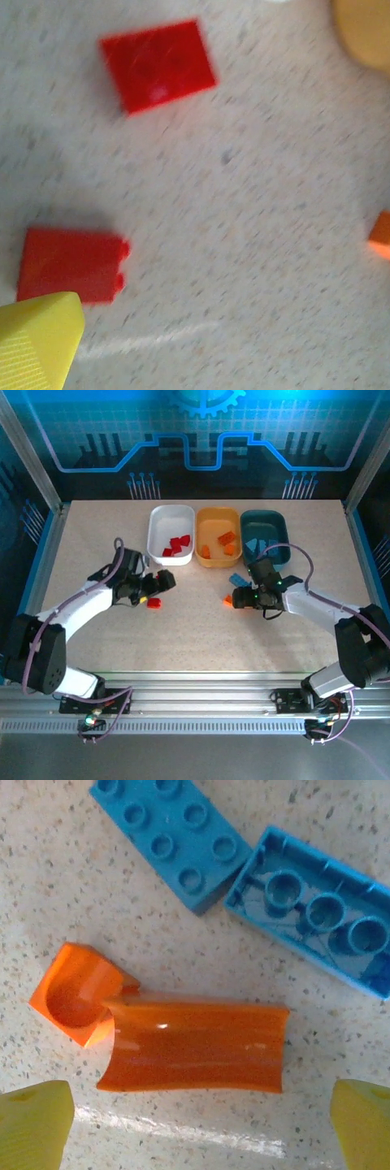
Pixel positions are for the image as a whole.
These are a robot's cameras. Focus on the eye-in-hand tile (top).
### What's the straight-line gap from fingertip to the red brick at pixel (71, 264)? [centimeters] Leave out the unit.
8.1

